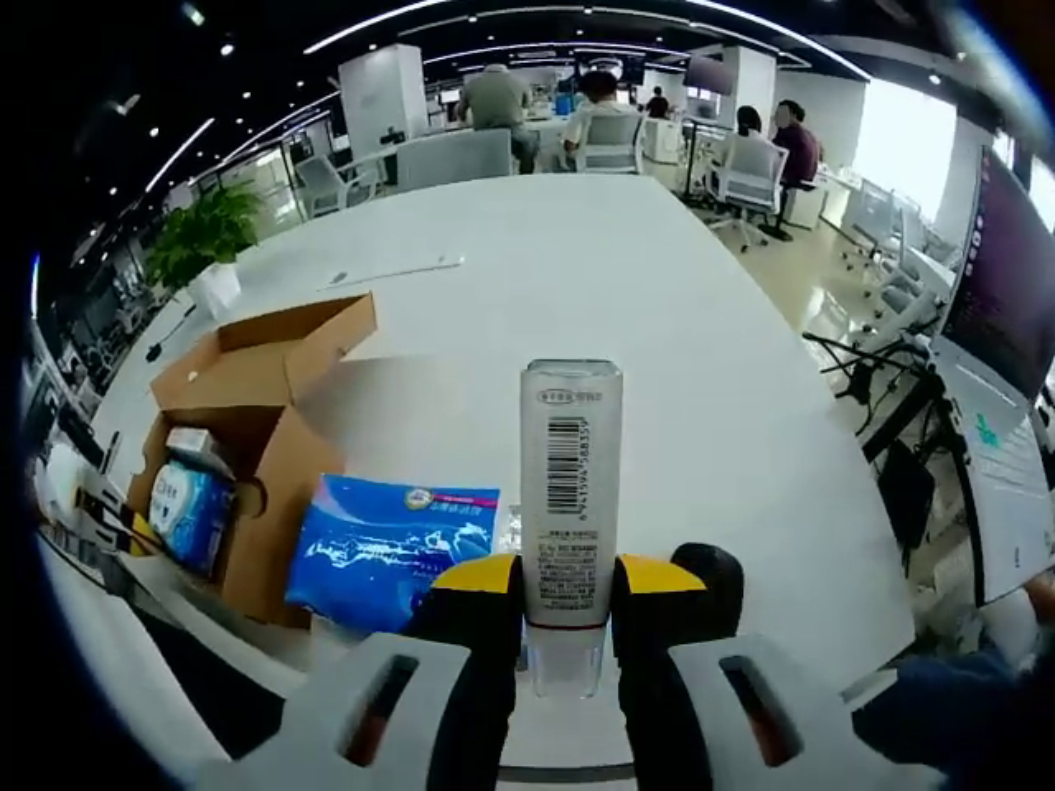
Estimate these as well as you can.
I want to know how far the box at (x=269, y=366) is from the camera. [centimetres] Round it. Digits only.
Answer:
27
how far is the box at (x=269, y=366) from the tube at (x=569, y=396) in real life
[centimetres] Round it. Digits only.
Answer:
35
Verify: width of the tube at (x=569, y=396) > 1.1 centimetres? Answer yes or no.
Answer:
Yes.
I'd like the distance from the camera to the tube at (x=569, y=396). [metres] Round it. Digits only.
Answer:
0.09
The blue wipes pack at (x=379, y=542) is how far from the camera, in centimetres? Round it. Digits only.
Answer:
16
